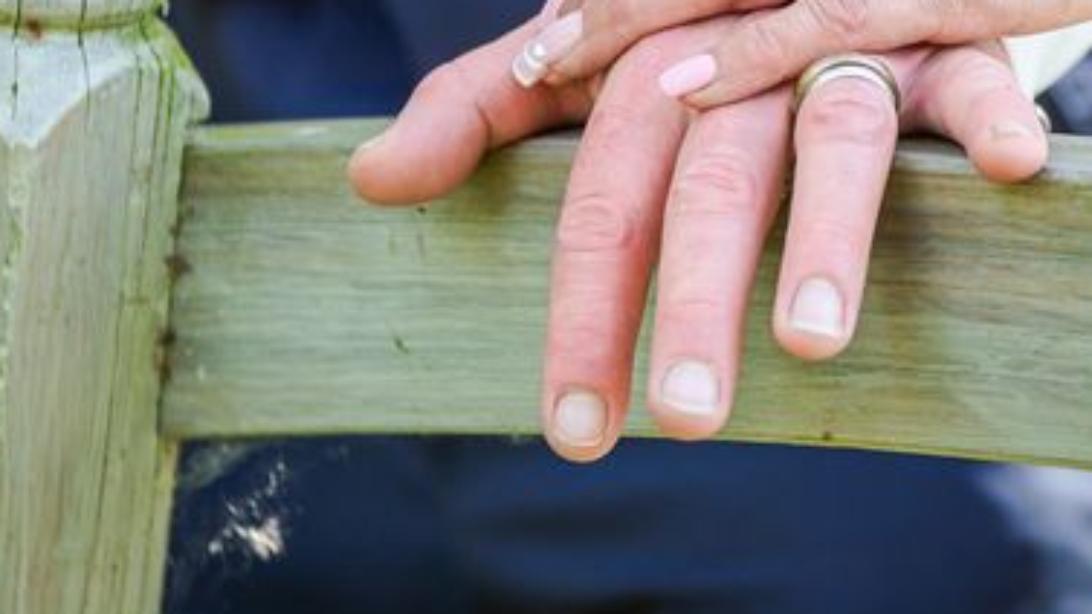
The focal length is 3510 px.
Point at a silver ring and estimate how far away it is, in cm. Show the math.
Position in the image: (847, 70)
Edges: (795, 82), (893, 76)
Span in the image = sqrt((893 - 795)**2 + (82 - 76)**2) = 98 px
Real span ~ 2.2 cm
Distance from the camera = focal length * real span / span in the image = 3510 * 2.2 / 98 = 78.8 cm
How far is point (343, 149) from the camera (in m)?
0.813
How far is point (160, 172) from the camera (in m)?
0.815
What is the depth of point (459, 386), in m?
0.813
